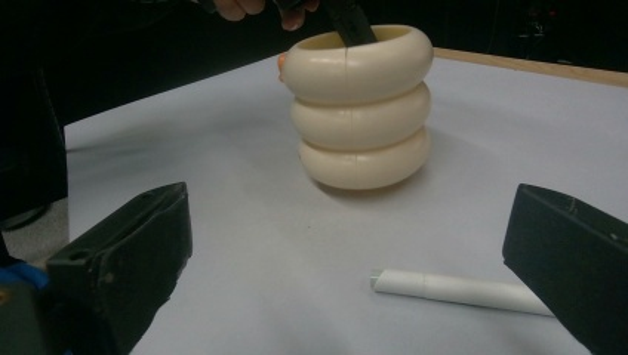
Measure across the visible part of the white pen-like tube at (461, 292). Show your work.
Physical size ≈ 1.2 cm
Edge pixels: (460, 302), (463, 278)
Size in pixels = √((463 - 460)² + (302 - 278)²) = 24 px
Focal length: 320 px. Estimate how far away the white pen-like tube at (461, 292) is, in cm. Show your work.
Distance = focal length · physical size / size in pixels = 320 · 1.2 / 24 = 16.0 cm
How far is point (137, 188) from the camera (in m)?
0.31
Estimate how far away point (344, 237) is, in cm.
21.7
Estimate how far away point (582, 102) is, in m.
0.31
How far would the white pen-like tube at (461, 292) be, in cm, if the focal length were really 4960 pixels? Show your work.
Distance = focal length · physical size / size in pixels = 4960 · 1.2 / 24 = 248.0 cm
